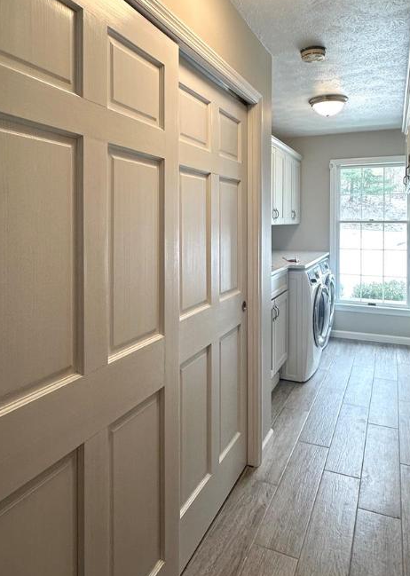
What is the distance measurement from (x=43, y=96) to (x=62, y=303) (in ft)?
1.52

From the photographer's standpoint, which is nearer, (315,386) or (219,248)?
(219,248)

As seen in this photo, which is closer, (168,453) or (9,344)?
(9,344)

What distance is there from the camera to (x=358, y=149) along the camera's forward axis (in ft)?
16.2

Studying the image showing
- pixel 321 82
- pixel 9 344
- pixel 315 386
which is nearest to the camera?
pixel 9 344

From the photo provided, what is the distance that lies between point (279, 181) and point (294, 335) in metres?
1.57

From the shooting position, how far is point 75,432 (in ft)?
3.51

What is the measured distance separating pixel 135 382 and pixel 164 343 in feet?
0.66

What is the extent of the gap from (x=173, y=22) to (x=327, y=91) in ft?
7.60

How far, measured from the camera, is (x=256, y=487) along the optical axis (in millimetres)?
2277

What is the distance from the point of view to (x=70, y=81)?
1029mm

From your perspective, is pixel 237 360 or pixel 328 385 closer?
pixel 237 360

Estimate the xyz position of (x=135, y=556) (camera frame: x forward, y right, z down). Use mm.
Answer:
(1334, -216, 831)

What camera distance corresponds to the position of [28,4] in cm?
91

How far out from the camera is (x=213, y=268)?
194 centimetres

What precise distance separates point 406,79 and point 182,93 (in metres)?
2.14

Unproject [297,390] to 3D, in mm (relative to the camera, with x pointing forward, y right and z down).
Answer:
(3639, 788, 867)

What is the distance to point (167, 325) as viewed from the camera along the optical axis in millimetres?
1479

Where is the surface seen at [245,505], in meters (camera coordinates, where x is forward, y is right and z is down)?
(2.13, 0.20, 1.08)

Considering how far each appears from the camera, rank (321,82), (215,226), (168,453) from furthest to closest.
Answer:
(321,82) → (215,226) → (168,453)

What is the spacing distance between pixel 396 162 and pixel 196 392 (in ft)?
13.3

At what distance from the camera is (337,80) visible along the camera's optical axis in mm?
3125

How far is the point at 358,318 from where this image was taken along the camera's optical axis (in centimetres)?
514
